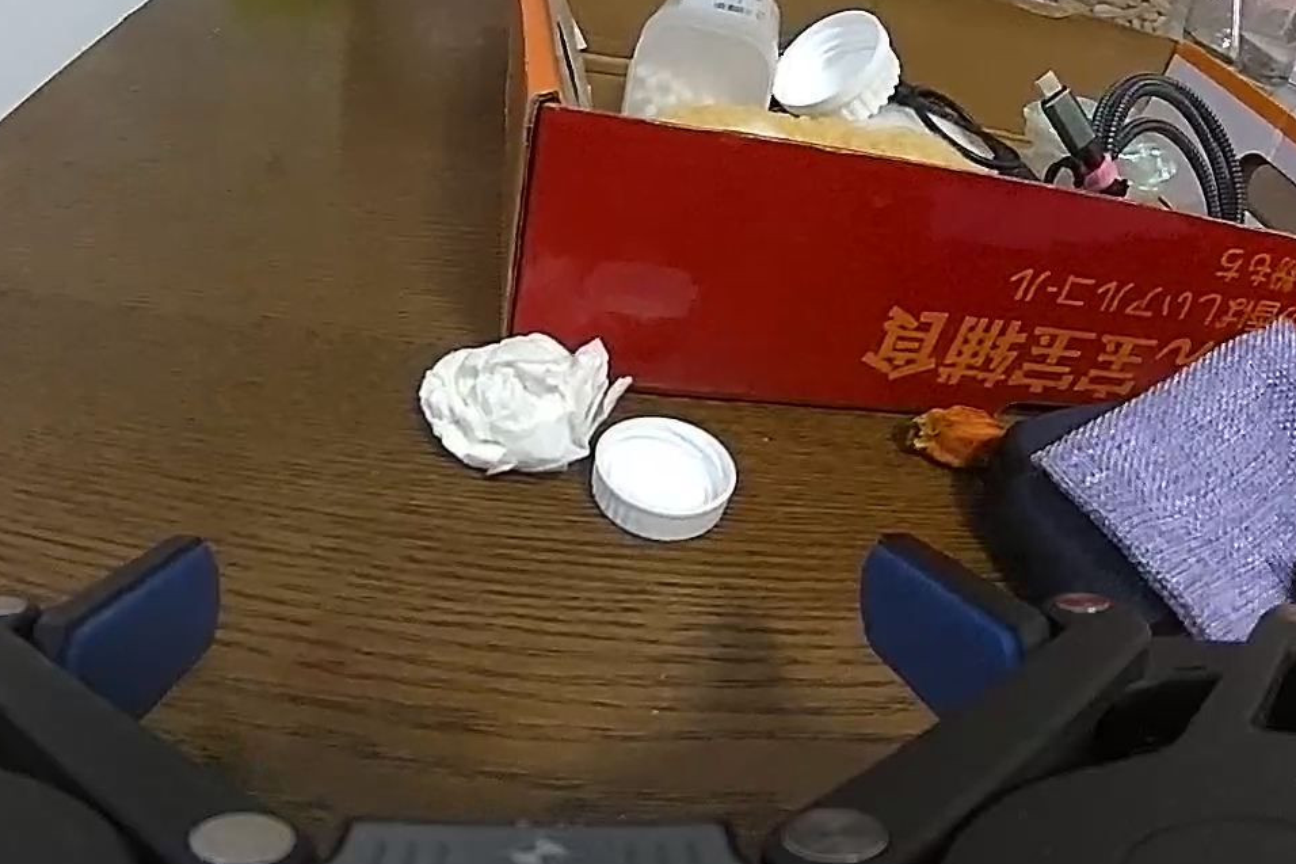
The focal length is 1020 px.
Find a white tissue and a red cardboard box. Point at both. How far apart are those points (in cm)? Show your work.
White tissue: pixel (500, 406), depth ~ 21.2 cm
Red cardboard box: pixel (727, 265), depth ~ 22.2 cm
Gap across the image ~ 5.8 cm
Depth gap = 22.2 - 21.2 = 1.0 cm
Total distance = sqrt(gap across the image**2 + depth gap**2) = sqrt(5.8**2 + 1.0**2) = 5.9 cm
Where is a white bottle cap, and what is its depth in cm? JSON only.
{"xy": [667, 479], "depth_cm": 20.8}
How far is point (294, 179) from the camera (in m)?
0.32
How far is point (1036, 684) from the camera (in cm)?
7.8
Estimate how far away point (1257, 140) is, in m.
0.36
